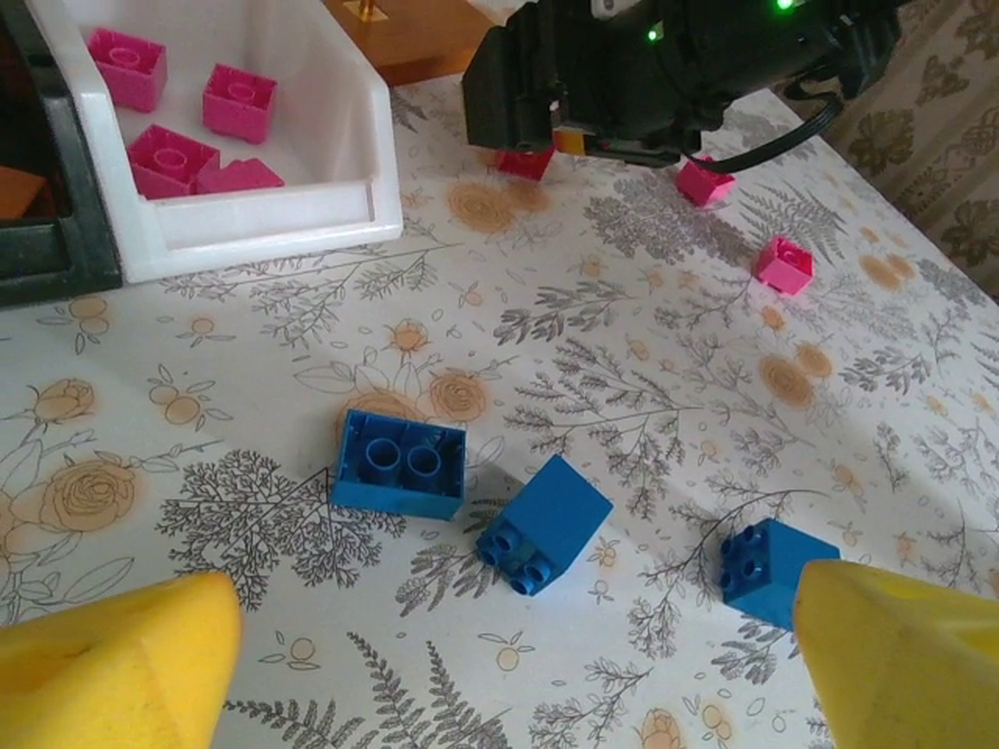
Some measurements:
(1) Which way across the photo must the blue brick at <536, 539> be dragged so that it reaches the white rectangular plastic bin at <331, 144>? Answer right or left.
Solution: left
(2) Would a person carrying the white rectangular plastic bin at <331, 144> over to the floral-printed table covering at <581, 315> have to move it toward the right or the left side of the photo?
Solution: right
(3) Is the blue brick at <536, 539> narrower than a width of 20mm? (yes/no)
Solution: No.
